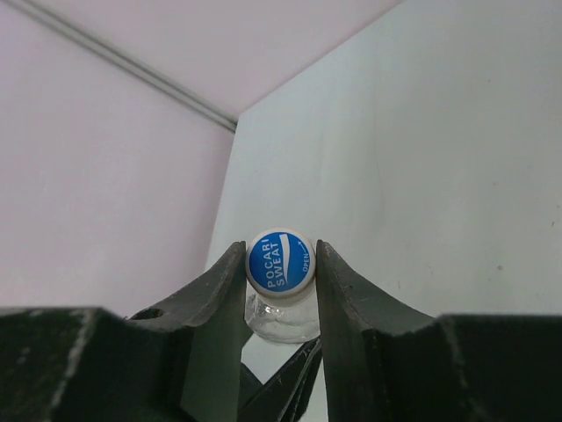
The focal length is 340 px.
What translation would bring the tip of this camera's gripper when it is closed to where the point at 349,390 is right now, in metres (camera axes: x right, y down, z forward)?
(0.016, 0.024, -0.071)

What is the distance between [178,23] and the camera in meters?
0.664

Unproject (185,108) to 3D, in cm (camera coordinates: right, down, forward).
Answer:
(-24.9, -26.2, 86.0)

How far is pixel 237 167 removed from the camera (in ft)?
2.627

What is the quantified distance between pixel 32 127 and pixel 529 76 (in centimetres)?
78.2

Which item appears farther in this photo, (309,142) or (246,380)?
(309,142)

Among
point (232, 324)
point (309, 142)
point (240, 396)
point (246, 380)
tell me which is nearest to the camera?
point (232, 324)

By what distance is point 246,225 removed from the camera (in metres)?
0.683

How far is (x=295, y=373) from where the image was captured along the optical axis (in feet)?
0.696

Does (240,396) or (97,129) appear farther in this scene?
(97,129)

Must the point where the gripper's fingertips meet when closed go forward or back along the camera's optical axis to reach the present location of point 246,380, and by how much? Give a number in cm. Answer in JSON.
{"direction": "forward", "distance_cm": 9.3}

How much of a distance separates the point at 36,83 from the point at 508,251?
2.675 feet

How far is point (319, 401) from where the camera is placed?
413 mm

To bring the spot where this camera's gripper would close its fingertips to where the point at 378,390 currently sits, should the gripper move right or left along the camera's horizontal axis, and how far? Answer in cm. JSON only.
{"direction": "right", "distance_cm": 1.8}

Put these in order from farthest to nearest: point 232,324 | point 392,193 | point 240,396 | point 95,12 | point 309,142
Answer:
point 95,12 > point 309,142 > point 392,193 > point 240,396 > point 232,324

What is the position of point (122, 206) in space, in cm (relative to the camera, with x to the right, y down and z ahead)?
(-33.9, -1.4, 71.4)

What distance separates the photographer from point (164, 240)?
29.84 inches

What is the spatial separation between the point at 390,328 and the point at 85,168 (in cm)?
75.4

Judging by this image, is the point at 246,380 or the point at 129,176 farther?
the point at 129,176

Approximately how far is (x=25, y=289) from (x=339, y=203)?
21.62 inches

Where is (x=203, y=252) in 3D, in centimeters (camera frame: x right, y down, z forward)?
(-19.3, 9.4, 81.3)

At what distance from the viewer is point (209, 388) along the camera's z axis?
0.246 feet

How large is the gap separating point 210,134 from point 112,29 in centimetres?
30.7

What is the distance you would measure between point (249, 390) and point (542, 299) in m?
0.250

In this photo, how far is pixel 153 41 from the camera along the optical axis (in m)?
0.716

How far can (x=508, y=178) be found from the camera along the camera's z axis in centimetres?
33.9

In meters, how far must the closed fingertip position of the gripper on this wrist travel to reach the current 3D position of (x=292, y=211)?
0.437
